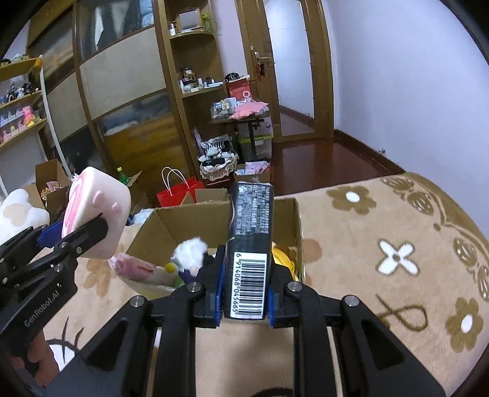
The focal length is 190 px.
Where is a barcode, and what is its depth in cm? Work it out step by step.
Pixel: (249, 285)
Edge pixels: (231, 284), (265, 286)
Span in the image = √((265 − 231)² + (286 − 284)²) = 34 px
Real span ≈ 1.6 cm
Depth = focal length × real span / span in the image = 190 × 1.6 / 34 = 8.9 cm
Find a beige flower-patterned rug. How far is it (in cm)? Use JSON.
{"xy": [381, 244], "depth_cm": 27.3}
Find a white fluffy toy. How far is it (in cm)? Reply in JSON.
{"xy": [191, 250], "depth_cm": 25.0}
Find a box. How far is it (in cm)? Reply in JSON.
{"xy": [287, 213], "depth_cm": 26.9}
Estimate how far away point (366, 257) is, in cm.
26.4
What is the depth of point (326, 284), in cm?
25.0
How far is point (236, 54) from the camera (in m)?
1.330
